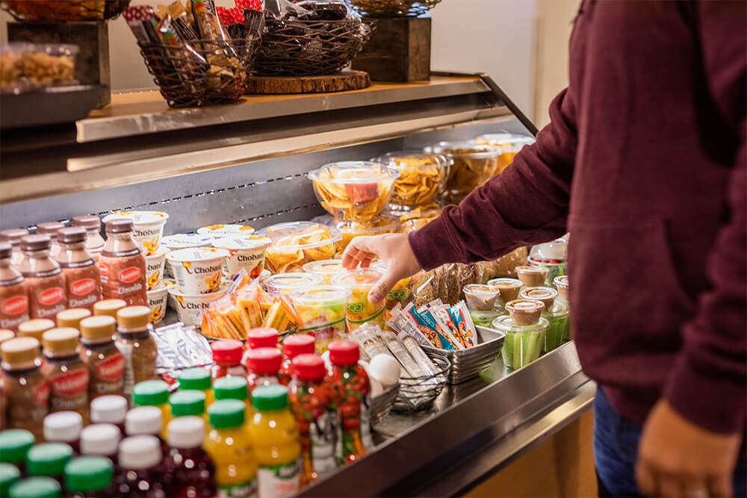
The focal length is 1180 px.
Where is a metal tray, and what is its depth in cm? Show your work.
Location: (471, 355)
Edges: (446, 380), (504, 336)
Span in pixels = √((504 - 446)² + (380 - 336)²) = 73 px
Physical span ≈ 12.8 cm
Depth = focal length × physical span / span in pixels = 1180 × 12.8 / 73 = 206.9 cm
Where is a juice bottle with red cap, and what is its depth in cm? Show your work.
Location: (312, 416)
Edges: (312, 340), (318, 478)
Span in pixels = √((318 - 312)² + (478 - 340)²) = 138 px
Physical span ≈ 19.7 cm
Depth = focal length × physical span / span in pixels = 1180 × 19.7 / 138 = 168.4 cm
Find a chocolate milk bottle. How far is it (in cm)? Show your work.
Location: (122, 265)
Edges: (115, 219), (129, 305)
Span in pixels = √((129 - 115)² + (305 - 219)²) = 87 px
Physical span ≈ 13.9 cm
Depth = focal length × physical span / span in pixels = 1180 × 13.9 / 87 = 188.5 cm
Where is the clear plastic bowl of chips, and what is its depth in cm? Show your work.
Location: (353, 188)
Edges: (314, 188), (392, 188)
Span in pixels = 392 - 314 = 78 px
Physical span ≈ 15.7 cm
Depth = focal length × physical span / span in pixels = 1180 × 15.7 / 78 = 237.5 cm
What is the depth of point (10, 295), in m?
1.728
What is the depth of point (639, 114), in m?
1.556
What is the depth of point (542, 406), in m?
2.060
